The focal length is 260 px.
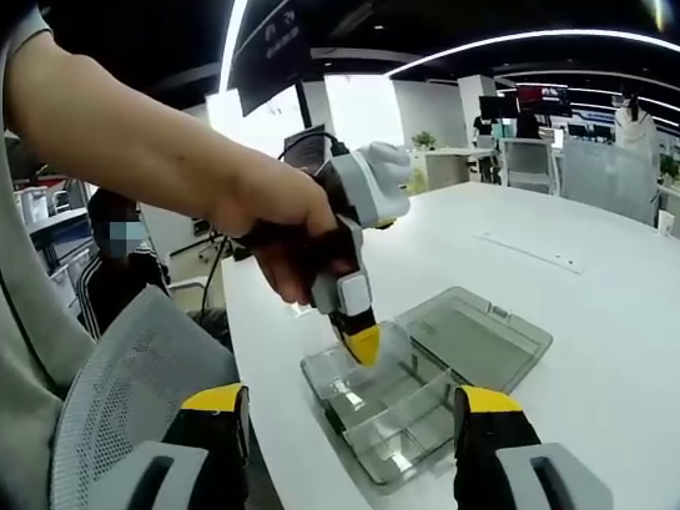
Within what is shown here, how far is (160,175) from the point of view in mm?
145

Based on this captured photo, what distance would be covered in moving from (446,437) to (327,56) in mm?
4799

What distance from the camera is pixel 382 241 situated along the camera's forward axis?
657 millimetres

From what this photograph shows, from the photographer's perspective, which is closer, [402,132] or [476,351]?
[476,351]

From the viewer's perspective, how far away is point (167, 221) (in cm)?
358.3

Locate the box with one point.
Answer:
(422, 387)

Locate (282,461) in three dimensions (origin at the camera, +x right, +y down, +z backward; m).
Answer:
(-0.057, 0.199, -0.192)

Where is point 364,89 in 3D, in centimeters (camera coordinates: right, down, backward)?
(46.6, -322.8, -435.4)

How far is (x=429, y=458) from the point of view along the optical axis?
0.14m

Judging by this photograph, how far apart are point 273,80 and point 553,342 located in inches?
42.70

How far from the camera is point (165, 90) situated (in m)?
2.71

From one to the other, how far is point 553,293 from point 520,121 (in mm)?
2210

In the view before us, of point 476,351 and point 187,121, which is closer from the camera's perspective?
point 187,121

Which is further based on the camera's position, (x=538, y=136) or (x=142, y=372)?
(x=538, y=136)

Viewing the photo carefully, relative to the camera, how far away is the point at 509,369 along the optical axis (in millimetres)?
214

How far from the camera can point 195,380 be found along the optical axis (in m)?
0.27

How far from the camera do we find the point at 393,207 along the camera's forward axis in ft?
0.69

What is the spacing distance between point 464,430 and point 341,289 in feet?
0.44
